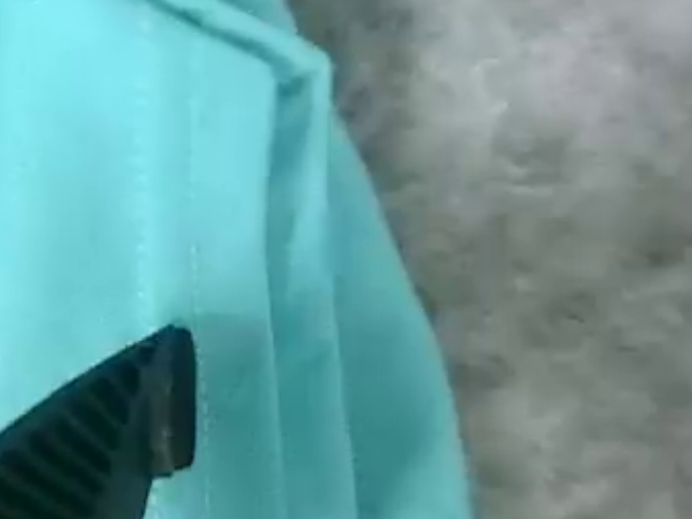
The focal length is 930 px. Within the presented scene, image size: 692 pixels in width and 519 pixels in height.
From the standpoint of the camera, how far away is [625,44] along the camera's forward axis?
14.9 cm

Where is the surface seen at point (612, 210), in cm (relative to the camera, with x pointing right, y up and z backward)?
(4.4, 0.8, -16.2)

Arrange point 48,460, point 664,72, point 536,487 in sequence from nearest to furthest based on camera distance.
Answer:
point 48,460 → point 664,72 → point 536,487

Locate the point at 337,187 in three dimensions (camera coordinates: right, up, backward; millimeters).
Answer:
(-1, 10, -136)

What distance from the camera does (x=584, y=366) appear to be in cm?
17.6

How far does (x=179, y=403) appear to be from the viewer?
12.3 centimetres

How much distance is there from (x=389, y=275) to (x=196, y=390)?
0.110ft

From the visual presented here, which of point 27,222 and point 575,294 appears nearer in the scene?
point 27,222

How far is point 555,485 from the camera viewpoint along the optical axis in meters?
0.19

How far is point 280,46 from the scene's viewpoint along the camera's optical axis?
0.12 m

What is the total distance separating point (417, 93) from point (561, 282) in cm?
4.4

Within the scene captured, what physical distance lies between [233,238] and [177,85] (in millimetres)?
23

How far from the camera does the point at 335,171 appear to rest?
0.443 feet

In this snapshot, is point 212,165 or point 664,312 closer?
point 212,165

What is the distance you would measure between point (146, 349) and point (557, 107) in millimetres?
76

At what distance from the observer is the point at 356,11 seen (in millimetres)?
140

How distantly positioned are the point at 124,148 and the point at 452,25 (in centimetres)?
5.4

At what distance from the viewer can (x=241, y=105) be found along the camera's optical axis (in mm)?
127

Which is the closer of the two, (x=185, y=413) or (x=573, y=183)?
(x=185, y=413)

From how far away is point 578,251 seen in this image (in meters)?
0.17

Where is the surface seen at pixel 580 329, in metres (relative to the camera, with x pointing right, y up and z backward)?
(0.041, -0.012, -0.172)

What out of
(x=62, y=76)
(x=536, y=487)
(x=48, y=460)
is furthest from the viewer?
(x=536, y=487)

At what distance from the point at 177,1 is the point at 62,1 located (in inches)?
0.61
